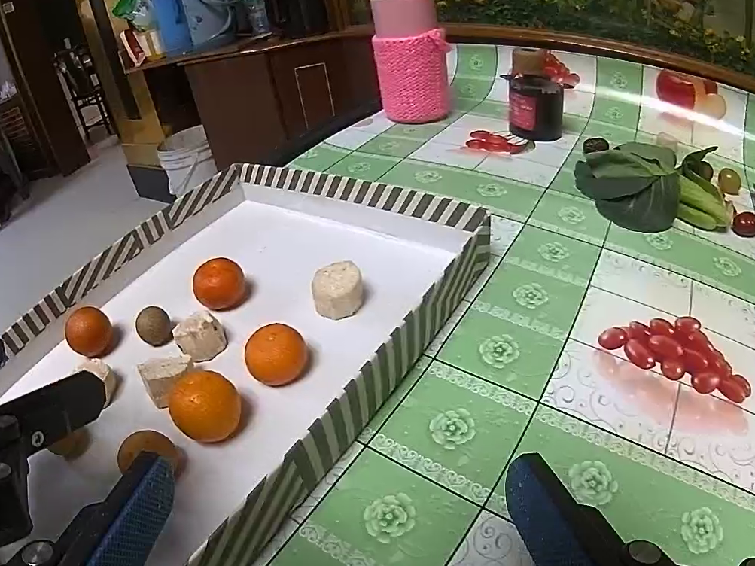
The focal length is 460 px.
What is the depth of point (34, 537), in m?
0.18
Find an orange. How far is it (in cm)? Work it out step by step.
Pixel: (277, 353)
Edges: (247, 368), (303, 340)
Size in pixels = sqrt((303 - 247)^2 + (368 - 340)^2) = 63 px
Actual size ≈ 3.0 cm
Distance = focal length * actual size / size in pixels = 460 * 3.0 / 63 = 21.9 cm
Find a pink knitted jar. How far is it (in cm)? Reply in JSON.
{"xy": [410, 65], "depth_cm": 41.4}
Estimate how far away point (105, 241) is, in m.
2.04
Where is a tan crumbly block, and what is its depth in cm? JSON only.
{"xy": [159, 374], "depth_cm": 22.1}
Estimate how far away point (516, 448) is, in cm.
18.6
